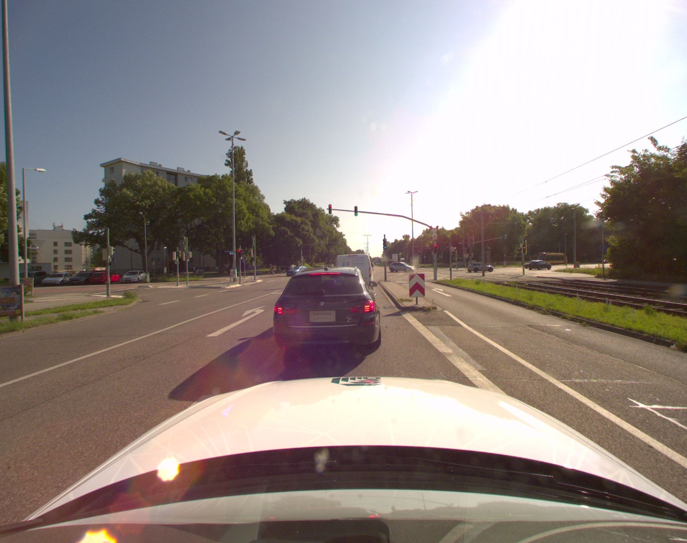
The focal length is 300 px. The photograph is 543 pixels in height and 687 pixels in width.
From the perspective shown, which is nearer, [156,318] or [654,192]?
[156,318]

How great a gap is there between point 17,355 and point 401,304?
30.2 ft

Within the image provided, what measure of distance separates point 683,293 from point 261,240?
59.0 meters

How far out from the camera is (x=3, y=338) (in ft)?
25.8

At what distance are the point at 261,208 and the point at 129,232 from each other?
20.2 m

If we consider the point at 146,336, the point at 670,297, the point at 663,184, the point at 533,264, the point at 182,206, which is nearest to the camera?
the point at 146,336

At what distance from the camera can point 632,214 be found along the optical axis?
80.2 feet

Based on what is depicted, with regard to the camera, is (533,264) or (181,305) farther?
(533,264)

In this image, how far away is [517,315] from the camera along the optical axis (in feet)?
28.0

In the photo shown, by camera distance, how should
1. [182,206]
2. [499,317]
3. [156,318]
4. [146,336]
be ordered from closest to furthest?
[146,336] < [499,317] < [156,318] < [182,206]

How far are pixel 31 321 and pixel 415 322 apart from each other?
1115 cm

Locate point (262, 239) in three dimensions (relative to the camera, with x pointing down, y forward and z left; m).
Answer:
(-6.92, 64.96, 17.30)

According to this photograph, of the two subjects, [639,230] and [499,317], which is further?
[639,230]

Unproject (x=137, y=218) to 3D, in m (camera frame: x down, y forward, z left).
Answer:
(-7.91, 46.32, 31.09)

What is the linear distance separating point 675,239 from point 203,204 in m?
54.5

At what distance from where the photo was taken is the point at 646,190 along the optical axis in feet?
78.0

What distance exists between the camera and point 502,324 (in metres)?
7.39

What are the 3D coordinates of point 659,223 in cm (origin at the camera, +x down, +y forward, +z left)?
(-350, 2175, -2346)

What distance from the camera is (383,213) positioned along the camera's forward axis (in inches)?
1051

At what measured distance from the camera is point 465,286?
1695 cm

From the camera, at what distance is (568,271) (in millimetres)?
35049

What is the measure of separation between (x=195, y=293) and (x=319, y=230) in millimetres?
47758

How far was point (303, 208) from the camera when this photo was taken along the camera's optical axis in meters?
68.1
